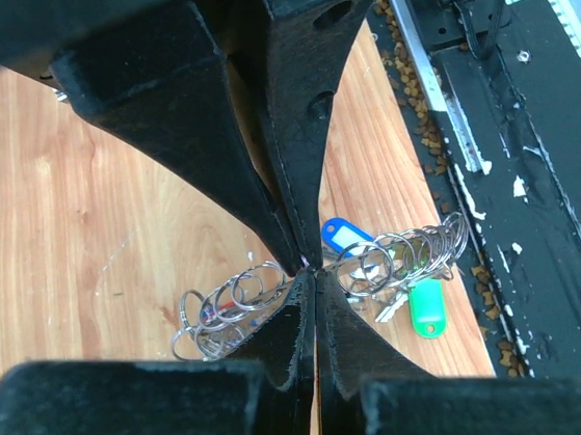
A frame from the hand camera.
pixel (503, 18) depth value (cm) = 34.3
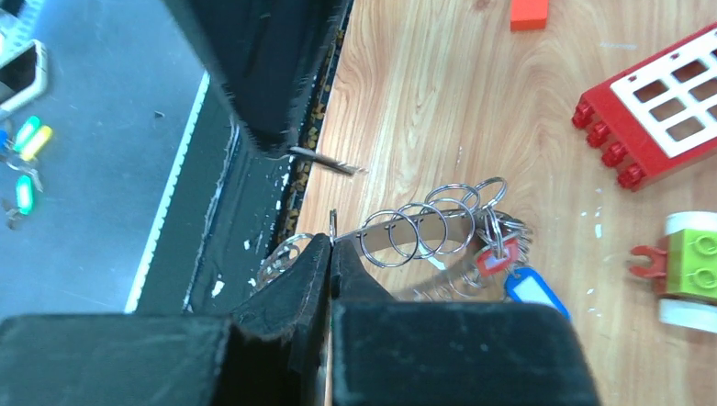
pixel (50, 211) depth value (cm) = 42.3
